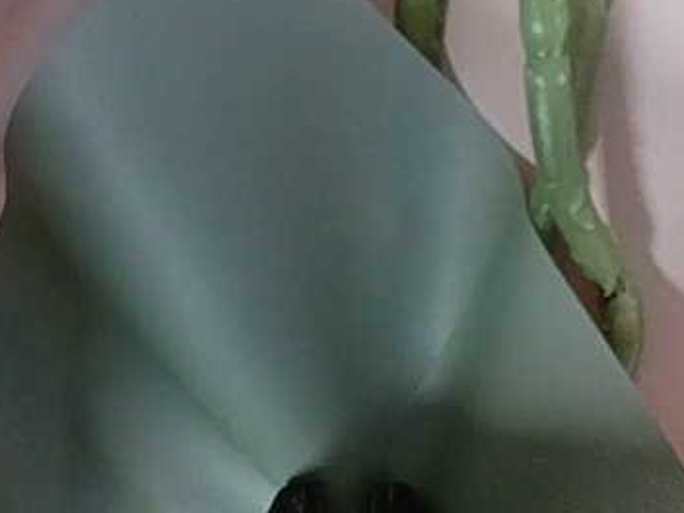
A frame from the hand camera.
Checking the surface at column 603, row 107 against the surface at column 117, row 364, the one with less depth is the surface at column 603, row 107.
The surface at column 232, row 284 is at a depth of 92 mm.
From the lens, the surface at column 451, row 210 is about 81 mm away.
